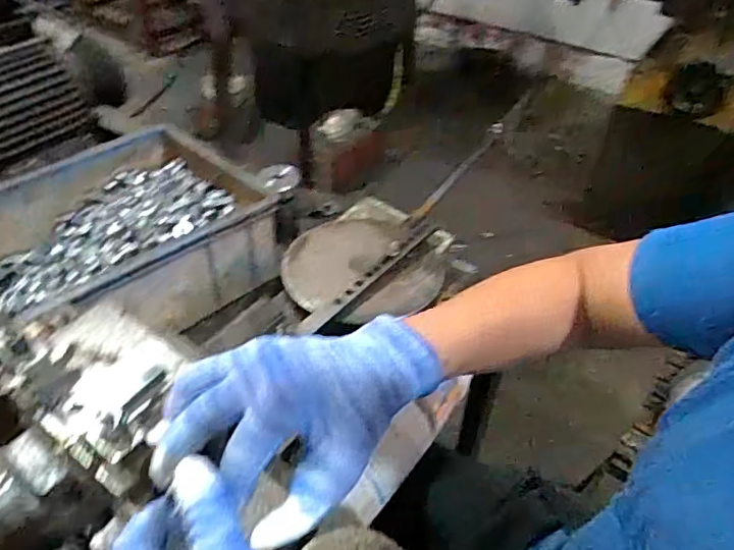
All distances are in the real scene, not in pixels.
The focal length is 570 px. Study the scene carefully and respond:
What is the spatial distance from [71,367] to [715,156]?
6.435 ft

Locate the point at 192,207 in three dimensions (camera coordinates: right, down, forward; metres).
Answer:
(-0.260, -0.101, 0.851)

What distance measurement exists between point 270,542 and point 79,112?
91.6 cm

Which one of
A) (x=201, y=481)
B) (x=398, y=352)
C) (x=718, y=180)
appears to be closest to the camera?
(x=201, y=481)

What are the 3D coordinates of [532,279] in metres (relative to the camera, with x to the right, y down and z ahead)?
(0.123, 0.003, 0.425)

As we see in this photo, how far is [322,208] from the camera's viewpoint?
0.987 metres

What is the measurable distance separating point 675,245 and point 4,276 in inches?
33.91

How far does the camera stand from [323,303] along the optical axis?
645 millimetres

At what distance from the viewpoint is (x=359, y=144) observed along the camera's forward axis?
2467mm

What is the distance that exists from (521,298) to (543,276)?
0.143 feet

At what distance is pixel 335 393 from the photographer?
296 mm

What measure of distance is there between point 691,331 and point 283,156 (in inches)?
102.18

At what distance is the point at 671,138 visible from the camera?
178.4 cm

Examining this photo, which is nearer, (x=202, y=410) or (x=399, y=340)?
(x=202, y=410)

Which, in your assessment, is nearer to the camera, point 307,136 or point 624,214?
point 624,214

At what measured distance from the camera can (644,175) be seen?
1873 millimetres

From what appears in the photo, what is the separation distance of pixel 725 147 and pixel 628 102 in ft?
1.073

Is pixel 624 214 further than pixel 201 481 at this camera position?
Yes

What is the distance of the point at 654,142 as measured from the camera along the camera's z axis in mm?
1809

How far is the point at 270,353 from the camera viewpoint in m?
0.296

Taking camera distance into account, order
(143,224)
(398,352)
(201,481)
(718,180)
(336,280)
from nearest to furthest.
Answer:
(201,481) < (398,352) < (336,280) < (143,224) < (718,180)

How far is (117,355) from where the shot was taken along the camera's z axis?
0.513 metres

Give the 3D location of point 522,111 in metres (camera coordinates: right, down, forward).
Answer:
(0.731, -0.770, 2.686)
